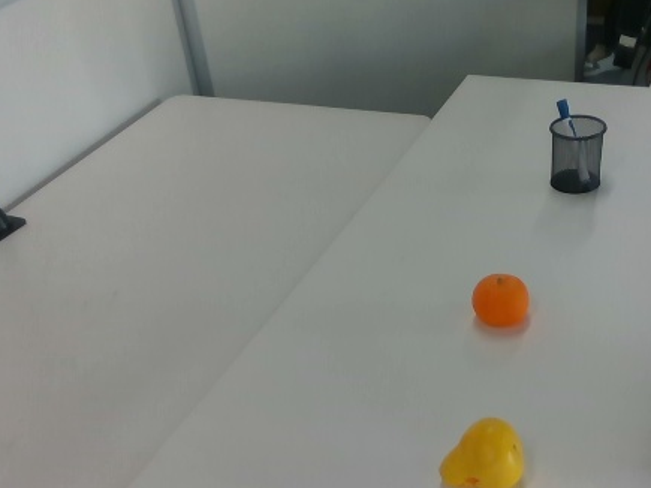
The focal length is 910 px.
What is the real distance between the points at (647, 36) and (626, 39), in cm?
10.2
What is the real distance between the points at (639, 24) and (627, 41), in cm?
3.9
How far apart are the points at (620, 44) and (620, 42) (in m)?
0.007
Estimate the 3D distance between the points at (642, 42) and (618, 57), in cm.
10.0
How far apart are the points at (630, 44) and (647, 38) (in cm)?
10.2
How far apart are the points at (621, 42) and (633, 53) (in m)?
0.019
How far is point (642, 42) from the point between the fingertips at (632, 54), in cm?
4.4
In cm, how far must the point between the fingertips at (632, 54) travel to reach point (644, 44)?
4.4
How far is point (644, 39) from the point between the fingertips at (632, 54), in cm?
4.4
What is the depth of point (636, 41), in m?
0.987
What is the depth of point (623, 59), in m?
0.997
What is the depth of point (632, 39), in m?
0.981
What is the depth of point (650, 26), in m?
1.064
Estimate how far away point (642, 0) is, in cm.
94.3
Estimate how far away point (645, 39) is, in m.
1.073
